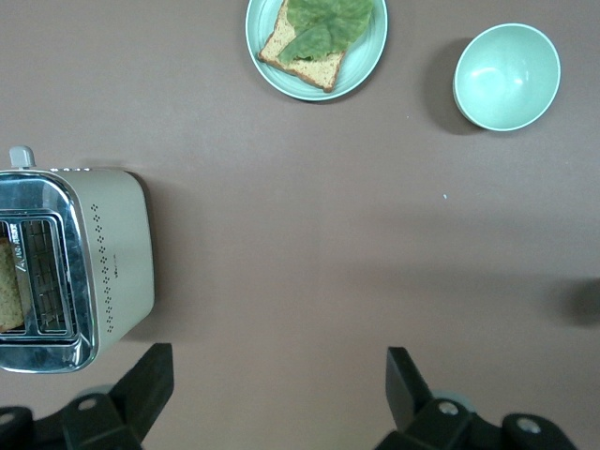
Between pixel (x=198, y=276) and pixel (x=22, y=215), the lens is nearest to pixel (x=22, y=215).
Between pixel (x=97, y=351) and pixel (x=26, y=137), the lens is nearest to pixel (x=97, y=351).
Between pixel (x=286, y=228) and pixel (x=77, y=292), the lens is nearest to pixel (x=77, y=292).
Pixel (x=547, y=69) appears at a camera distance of 0.482 metres.
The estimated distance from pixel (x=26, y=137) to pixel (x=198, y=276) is 0.354 metres.
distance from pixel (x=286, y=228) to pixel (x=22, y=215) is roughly 0.340 metres
